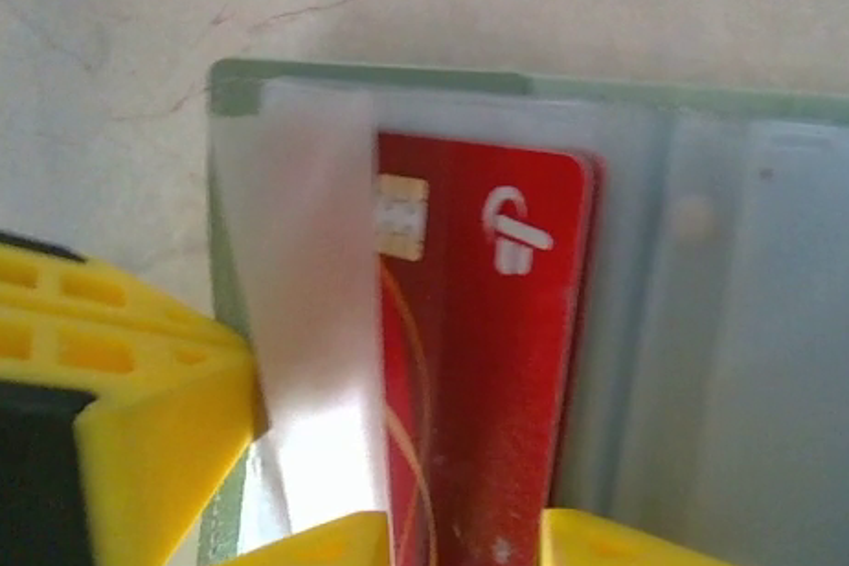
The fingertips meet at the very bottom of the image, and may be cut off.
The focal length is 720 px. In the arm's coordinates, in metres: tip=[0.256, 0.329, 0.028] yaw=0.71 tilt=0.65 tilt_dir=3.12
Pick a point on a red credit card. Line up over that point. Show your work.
Red credit card: pixel (487, 384)
Spot straight below the gripper: (484, 531)
Gap right in the image: about 0.001 m
Gap up in the image: about 0.020 m
Image right, in the arm's axes = (cos(yaw), sin(yaw)) = (cos(0.71), sin(0.71)) = (0.758, 0.652)
Image up, in the arm's axes = (-sin(yaw), cos(yaw)) = (-0.652, 0.758)
Move = gap right * image right + gap up * image up = 0.001 * (0.758, 0.652) + 0.020 * (-0.652, 0.758) = (-0.012, 0.016) m
New position = tip + move = (0.256, 0.329) + (-0.012, 0.016) = (0.244, 0.345) m
Distance to move = sqrt((-0.012)^2 + 0.016^2) = 0.02000 m
Lined up already (within 0.02 m)? 0.02000 >= 0.02, so no
